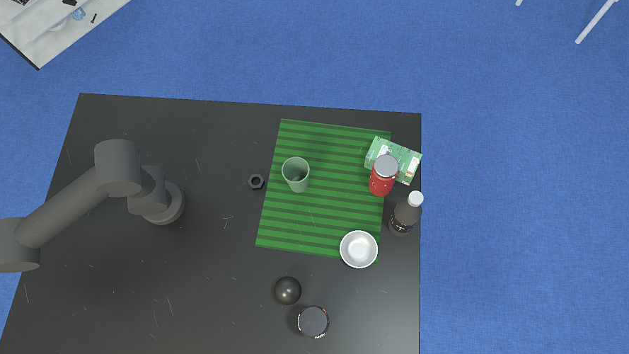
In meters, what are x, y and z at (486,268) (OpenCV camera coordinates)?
(0.767, 0.408, 1.921)

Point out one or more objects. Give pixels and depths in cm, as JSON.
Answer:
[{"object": "jar", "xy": [313, 321], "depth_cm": 89.9}, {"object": "ball", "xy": [287, 290], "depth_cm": 99.5}, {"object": "bottle", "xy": [406, 214], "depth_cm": 94.4}, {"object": "bowl", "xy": [359, 249], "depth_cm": 108.3}]

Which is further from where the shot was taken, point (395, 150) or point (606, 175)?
point (606, 175)

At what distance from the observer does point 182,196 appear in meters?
1.130

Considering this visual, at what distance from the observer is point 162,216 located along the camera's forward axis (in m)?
1.104

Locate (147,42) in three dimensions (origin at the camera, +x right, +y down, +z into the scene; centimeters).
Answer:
(-94.1, -76.0, 243.7)

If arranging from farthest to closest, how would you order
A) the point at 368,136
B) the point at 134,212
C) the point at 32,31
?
the point at 32,31
the point at 368,136
the point at 134,212

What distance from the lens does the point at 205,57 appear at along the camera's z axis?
2.382 metres

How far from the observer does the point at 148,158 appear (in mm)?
1202

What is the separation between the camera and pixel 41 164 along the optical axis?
2.198 m

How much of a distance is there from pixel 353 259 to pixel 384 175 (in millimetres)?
231

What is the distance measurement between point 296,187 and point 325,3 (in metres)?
1.725

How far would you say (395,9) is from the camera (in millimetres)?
2440

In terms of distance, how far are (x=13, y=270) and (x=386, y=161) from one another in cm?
83.5

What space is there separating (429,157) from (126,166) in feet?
5.127

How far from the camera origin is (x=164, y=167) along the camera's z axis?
119.0 centimetres

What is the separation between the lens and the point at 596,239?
1.944 metres

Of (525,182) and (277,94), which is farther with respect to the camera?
(277,94)
